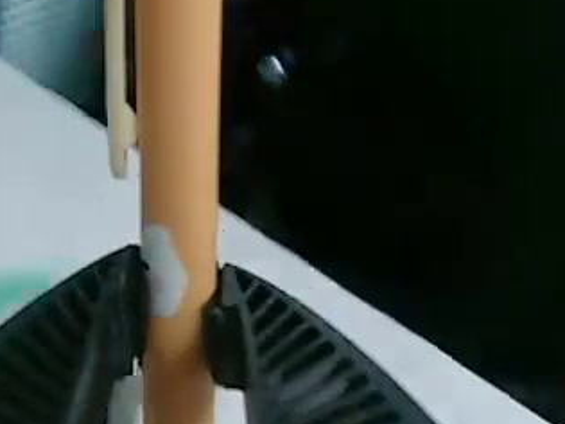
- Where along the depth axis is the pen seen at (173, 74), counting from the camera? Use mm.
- 110mm
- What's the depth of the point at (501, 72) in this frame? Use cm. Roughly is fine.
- 74cm
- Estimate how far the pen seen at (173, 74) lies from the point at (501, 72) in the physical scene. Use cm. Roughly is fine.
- 67cm
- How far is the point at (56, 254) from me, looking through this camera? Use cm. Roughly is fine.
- 50cm
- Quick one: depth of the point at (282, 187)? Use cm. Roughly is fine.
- 90cm
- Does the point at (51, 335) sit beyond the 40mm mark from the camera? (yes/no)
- Yes
